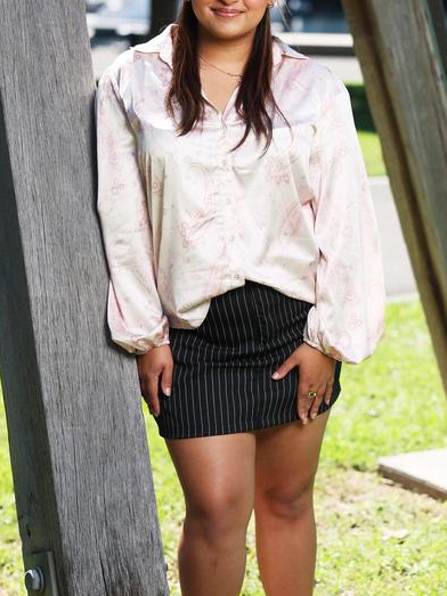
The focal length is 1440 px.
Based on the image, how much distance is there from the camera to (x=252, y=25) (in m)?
3.03

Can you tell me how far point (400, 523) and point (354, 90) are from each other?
17075mm

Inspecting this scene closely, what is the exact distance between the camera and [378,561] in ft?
14.3

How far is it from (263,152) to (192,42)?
0.32 metres

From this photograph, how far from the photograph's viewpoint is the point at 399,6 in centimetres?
465

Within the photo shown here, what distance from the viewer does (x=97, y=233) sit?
280 cm

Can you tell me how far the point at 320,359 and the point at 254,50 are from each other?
673 mm

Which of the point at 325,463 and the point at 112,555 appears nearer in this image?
the point at 112,555

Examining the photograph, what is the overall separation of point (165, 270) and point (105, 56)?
78.1 feet

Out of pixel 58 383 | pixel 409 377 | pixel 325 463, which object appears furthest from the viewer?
pixel 409 377

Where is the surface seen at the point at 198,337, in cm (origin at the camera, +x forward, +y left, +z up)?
(305, 5, -8)

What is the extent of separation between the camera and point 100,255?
2813 millimetres

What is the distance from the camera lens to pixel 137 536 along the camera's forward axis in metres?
2.79

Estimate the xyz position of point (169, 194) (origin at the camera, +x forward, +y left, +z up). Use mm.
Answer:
(2900, 109, 208)

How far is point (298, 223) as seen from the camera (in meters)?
3.01

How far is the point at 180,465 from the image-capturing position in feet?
10.1

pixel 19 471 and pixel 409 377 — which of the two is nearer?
pixel 19 471

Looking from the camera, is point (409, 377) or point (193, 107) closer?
point (193, 107)

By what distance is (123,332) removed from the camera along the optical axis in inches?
110

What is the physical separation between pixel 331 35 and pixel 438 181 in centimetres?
2777

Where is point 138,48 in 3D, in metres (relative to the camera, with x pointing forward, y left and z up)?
(3.05, 0.18, 0.53)

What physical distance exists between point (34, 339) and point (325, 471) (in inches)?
108

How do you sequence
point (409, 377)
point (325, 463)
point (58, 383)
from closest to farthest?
point (58, 383) < point (325, 463) < point (409, 377)
